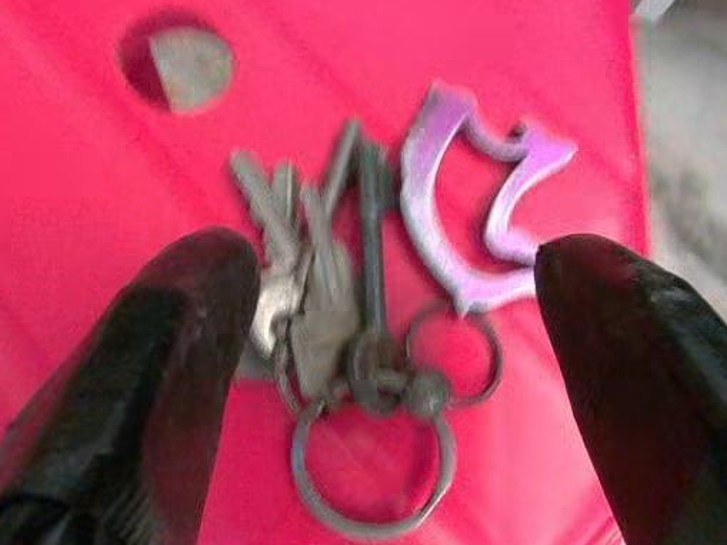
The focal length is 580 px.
Please tell me the depth of the point at x=477, y=240 as seen from the camera. Measure in cm. It's about 13.8 centimeters away.
Please report the distance between the lens and the point at x=459, y=37. Measure in cm. It's 15.3 centimeters away.
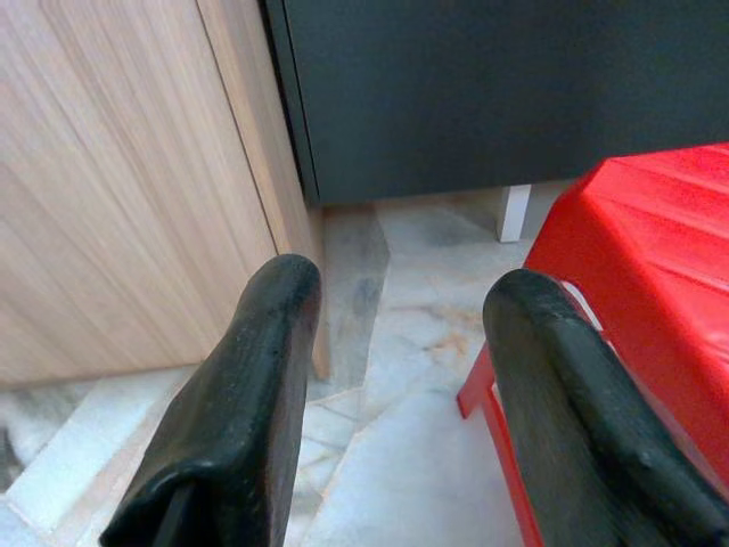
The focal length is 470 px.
Please tell me the depth of the point at x=412, y=229 as seen from the camera. Measure in cm. It's about 96.3 centimeters away.
Please report the distance between the lens and the wood cabinet at x=127, y=194. Measure in cm. It's 44.8 centimeters away.
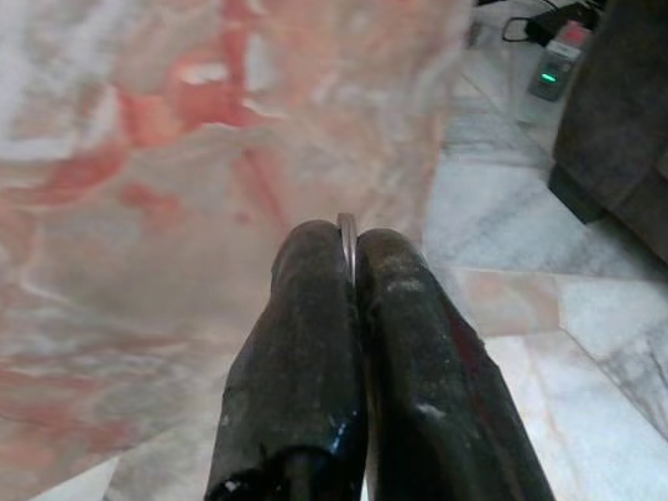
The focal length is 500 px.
Please tell me the depth of the point at x=532, y=171 as seen from the camera. Measure in cm. It's about 109.5 centimeters away.
Please report the distance between the lens and the point at x=631, y=438. Measure in cm. It's 80.0 centimeters away.
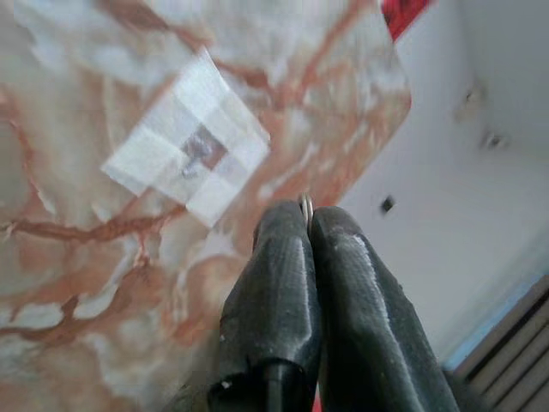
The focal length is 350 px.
Please tell me the depth of the taped hook at x=202, y=151 as seen from the camera. Measure in cm. It's about 25.5 centimeters away.
Please report the distance between the lens and the point at x=69, y=360. Measure in cm. It's 26.6 centimeters away.
